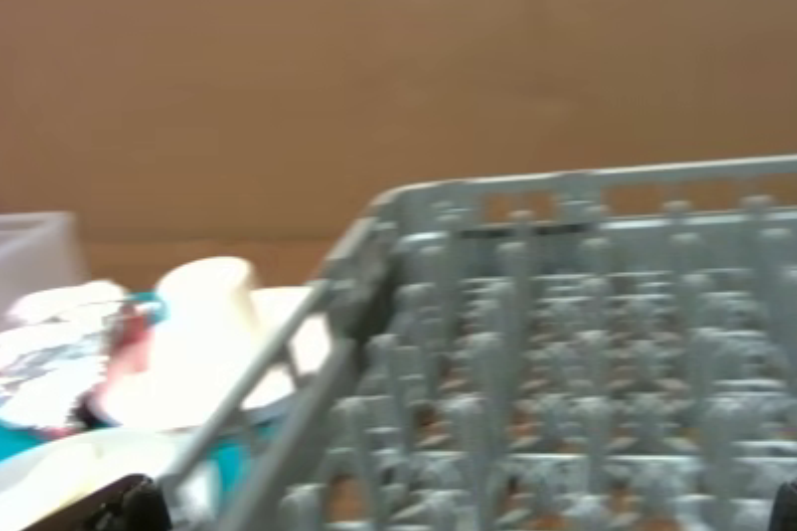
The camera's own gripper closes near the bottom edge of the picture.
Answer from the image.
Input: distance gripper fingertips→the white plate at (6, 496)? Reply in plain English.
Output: My estimate: 40.6 cm.
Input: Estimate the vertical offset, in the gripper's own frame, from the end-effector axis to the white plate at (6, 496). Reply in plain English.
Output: Move the gripper 20.7 cm down.
